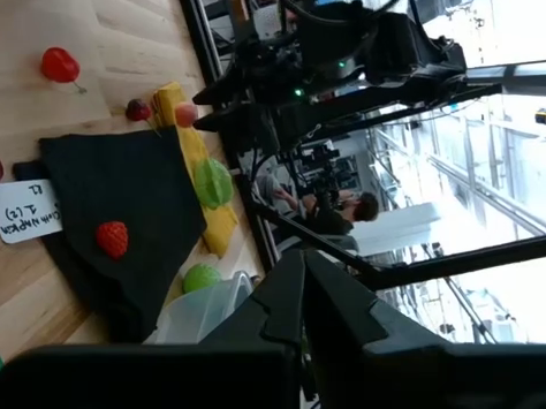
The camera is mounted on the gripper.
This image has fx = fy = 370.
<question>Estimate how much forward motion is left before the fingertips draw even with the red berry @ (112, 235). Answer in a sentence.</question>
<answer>The axial distance from the jaws to the red berry @ (112, 235) is 16.0 centimetres.</answer>
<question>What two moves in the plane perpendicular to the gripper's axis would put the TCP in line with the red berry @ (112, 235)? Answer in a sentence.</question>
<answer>The alignment correction needed for the red berry @ (112, 235) in the gripper frame is 13.4 centimetres to the left and 6.3 centimetres down.</answer>
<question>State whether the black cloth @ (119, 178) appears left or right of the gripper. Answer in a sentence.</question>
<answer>From the hand's current position, the black cloth @ (119, 178) is to the left.</answer>
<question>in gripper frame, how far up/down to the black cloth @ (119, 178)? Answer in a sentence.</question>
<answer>For the arm to point straight at the black cloth @ (119, 178), its up/down shift in the end effector's frame is 3.5 centimetres down.</answer>
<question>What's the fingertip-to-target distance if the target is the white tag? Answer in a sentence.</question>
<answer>The distance separating the white tag from the fingertips is 20.3 centimetres.</answer>
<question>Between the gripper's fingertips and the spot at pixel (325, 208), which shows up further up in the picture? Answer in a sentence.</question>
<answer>In the picture, the spot at pixel (325, 208) appears further up.</answer>
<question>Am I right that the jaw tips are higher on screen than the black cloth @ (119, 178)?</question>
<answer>No.</answer>
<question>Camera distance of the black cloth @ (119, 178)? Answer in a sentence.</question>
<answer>The depth of the black cloth @ (119, 178) is 32.9 centimetres.</answer>
